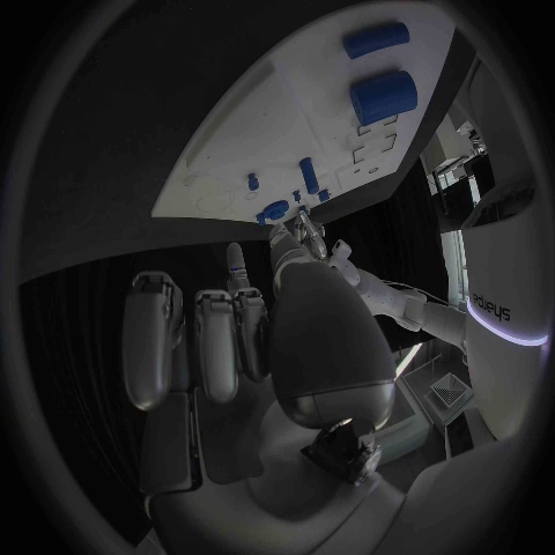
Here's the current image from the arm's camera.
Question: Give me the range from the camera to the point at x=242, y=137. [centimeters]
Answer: 11.6

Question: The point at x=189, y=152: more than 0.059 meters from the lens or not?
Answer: Yes

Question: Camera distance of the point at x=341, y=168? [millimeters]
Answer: 245

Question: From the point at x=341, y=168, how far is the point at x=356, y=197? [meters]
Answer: 0.274

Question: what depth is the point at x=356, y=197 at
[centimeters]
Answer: 46.1

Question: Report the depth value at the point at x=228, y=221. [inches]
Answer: 13.5

